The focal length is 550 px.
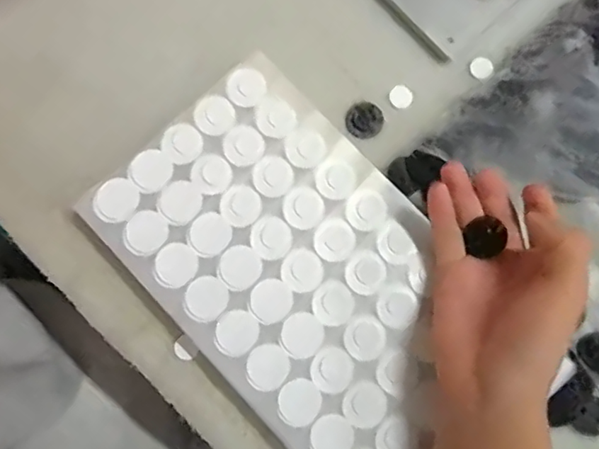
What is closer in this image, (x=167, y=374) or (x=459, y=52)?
(x=167, y=374)

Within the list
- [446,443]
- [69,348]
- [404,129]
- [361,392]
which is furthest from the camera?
[69,348]

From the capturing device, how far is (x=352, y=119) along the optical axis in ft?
1.279

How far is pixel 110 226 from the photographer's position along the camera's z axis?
0.357 m

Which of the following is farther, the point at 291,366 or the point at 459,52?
the point at 459,52

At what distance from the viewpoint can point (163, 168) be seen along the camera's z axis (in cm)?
36.2

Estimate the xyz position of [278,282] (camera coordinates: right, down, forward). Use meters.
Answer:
(-0.013, 0.037, 0.353)

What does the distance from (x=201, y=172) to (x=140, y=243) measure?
6.0 cm

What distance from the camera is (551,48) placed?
0.383 m

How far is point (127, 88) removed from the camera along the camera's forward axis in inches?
15.86

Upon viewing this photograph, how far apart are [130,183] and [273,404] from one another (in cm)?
16.8

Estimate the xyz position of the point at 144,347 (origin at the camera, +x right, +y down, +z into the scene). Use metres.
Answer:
(-0.103, 0.082, 0.366)

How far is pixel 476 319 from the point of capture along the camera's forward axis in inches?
12.34

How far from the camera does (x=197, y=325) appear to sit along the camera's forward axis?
1.139 feet

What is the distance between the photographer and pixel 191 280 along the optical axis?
35.1 centimetres

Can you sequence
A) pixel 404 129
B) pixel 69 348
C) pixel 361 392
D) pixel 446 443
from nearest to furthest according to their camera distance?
pixel 446 443
pixel 361 392
pixel 404 129
pixel 69 348

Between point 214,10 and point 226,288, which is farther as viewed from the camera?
point 214,10

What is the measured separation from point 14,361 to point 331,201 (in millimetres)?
276

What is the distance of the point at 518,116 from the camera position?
36.2 centimetres

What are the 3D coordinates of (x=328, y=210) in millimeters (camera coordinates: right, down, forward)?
(19, -9, 362)

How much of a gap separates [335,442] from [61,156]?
10.68 inches

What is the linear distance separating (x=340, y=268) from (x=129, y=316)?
0.476ft

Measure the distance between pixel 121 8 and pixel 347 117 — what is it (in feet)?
0.622
